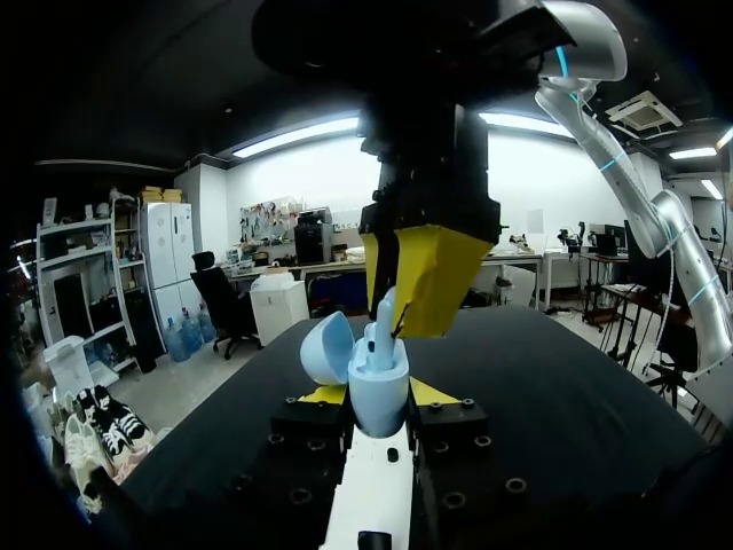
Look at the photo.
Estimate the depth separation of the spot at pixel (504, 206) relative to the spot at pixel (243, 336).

approx. 0.55m

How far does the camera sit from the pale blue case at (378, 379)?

approx. 0.08m

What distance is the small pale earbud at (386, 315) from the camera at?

approx. 0.08m

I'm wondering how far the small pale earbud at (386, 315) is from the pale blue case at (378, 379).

approx. 0.02m

